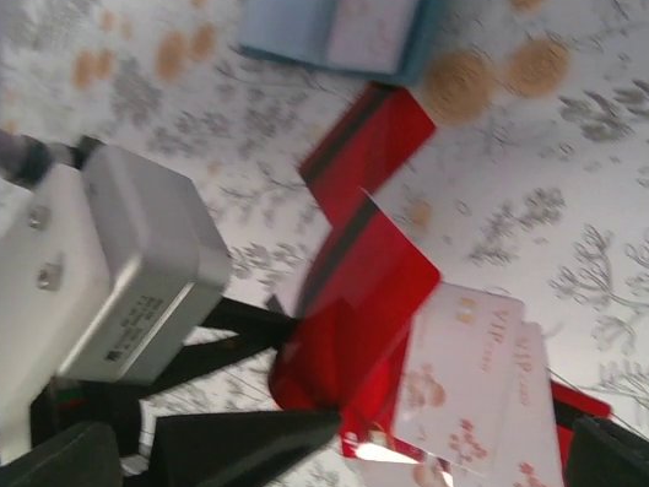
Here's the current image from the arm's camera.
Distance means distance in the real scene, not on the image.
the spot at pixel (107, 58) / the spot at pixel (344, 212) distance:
31.8 cm
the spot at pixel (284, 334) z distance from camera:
22.3 cm
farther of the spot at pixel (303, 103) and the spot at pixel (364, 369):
the spot at pixel (303, 103)
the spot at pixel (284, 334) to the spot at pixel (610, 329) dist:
13.9 cm
